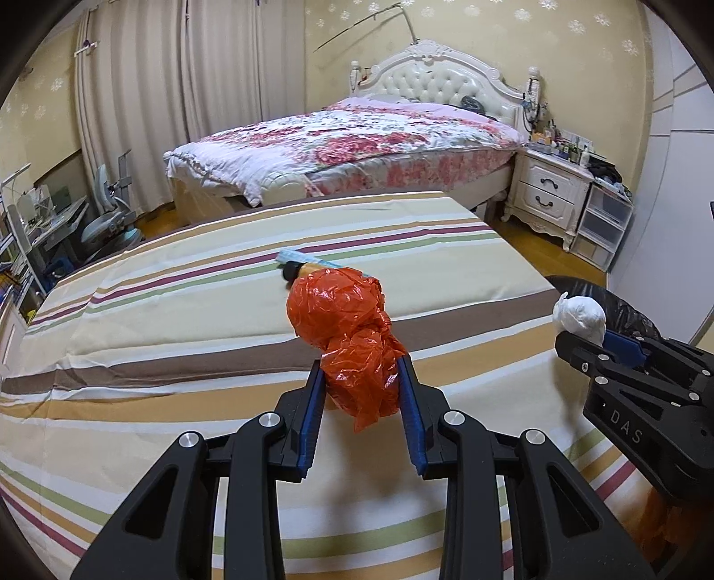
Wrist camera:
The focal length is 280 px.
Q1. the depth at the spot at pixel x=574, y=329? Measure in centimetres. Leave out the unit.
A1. 13.0

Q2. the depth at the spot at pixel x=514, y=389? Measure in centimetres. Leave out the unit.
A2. 15.5

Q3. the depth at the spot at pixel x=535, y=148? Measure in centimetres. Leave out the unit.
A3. 131.2

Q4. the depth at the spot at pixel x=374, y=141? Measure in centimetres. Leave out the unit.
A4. 70.8

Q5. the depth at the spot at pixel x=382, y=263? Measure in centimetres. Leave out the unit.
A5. 25.9

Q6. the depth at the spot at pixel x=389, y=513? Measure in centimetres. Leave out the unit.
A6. 10.7

